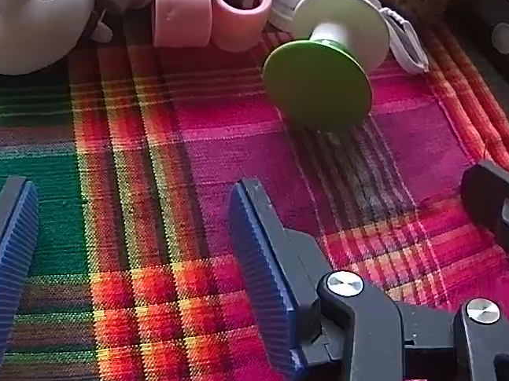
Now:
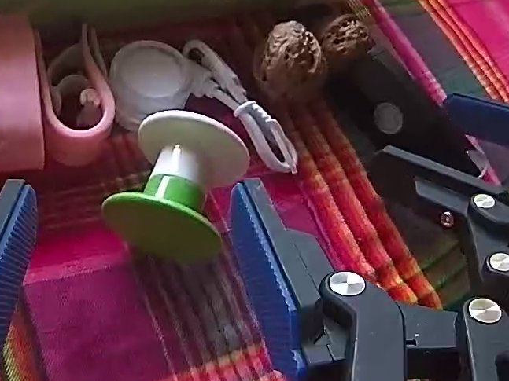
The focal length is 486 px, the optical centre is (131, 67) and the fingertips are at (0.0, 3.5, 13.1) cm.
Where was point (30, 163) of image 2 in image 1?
[195, 40]
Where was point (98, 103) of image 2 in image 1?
out of view
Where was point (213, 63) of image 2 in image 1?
out of view
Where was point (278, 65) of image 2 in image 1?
out of view
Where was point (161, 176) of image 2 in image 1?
[319, 40]
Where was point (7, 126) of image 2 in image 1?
out of view
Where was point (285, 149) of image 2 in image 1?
[419, 51]
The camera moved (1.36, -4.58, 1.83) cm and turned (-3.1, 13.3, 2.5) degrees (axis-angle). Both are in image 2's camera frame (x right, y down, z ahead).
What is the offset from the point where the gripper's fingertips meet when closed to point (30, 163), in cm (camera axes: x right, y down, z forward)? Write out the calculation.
Same point in image 1: (195, 40)
Lens distortion: small
With the camera's turn undone = (195, 40) rotated by (3.1, -13.3, -2.5) degrees = (80, 13)
Parallax in y = 13 - 163 = -150 px
Pixels from centre = 13 - 67 = -54 px
Depth = (focal length × move down - pixels from centre × move ahead) / parallax = (486 × (-4.58) - (-54) × 1.83) / (-150) = (-2225.88 - (-98.82)) / (-150) = -2127.06 / (-150) = 14.2 cm
Right of the camera ≈ -3.1 cm
Down from the camera ≈ 2.9 cm
From the fingertips = (right, down, depth) - fingertips = (-3.1, 2.9, 14.2) - (0.0, 3.5, 13.1) = (-3.1, -0.6, 1.1) cm
Between the fingers? maybe
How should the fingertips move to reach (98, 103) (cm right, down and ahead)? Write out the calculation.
Same point in image 1: out of view, so can't triangulate
Depth by eye ≈ 14.7 cm
Right of the camera = (x - centre x) × depth / focal length = (98 - 131) × 14.7 / 486 = -1.0 cm
Down from the camera = (y - centre y) × depth / focal length = (103 - 67) × 14.7 / 486 = 1.1 cm
From the fingertips = (right, down, depth) - fingertips = (-1.0, 1.1, 14.7) - (0.0, 3.5, 13.1) = (-1.0, -2.4, 1.6) cm
Between the fingers? no
